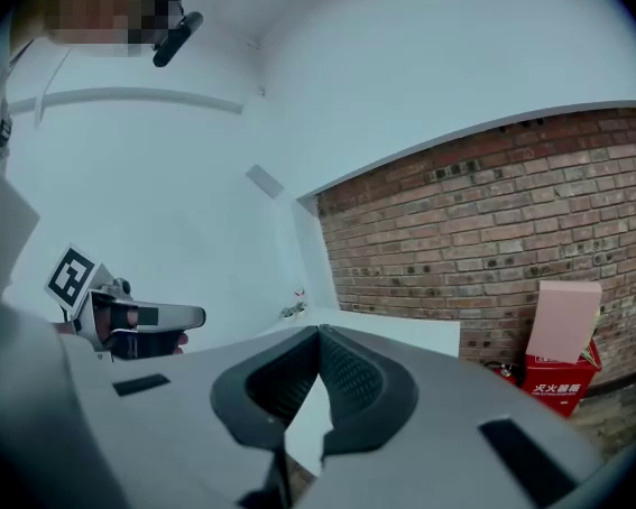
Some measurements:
How far do you reckon point [449, 160] is from point [187, 130] in centimetres? Just the number.
133.5
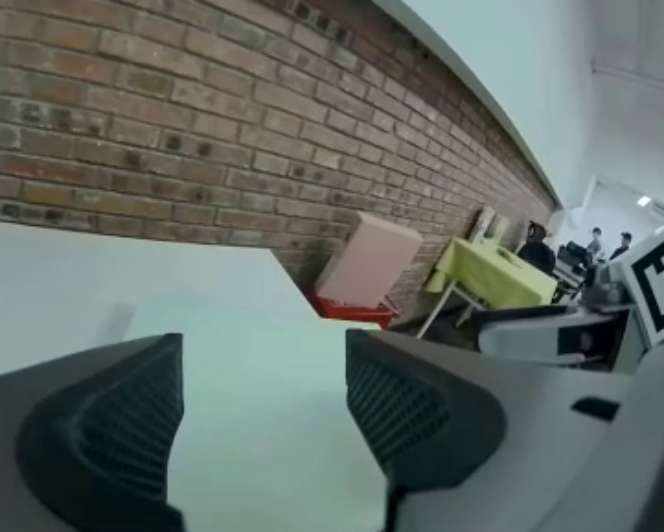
How far do you reckon point [216, 11] is from point [514, 249] in centimetres? Just the number.
355.3
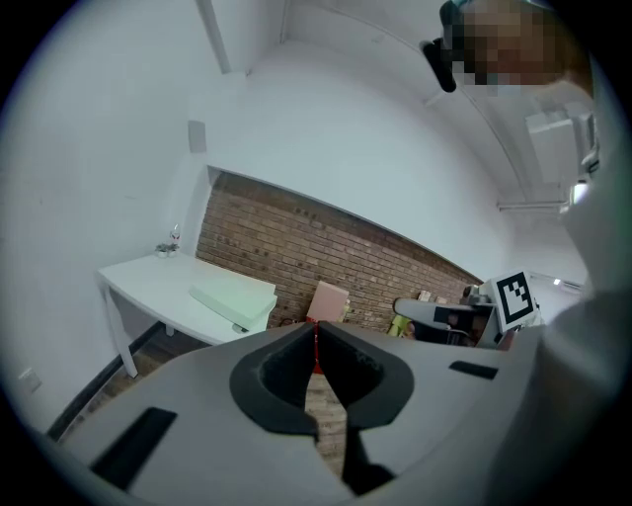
How far do you reckon point [434, 164] is from point [269, 130] in centimetres? Just the number.
160.4
